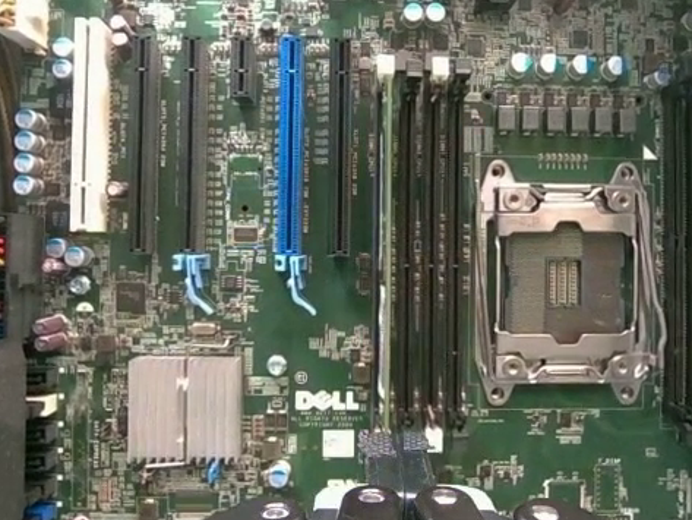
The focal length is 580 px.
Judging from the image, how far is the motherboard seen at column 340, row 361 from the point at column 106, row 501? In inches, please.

Around 4.6 inches.

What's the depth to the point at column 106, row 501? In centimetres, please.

The depth is 25.1 centimetres.

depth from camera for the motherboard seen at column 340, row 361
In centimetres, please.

Looks like 24.9 centimetres.

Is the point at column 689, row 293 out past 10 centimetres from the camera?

Yes.

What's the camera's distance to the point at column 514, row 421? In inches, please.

Depth: 9.8 inches.

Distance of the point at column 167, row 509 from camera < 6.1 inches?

No.

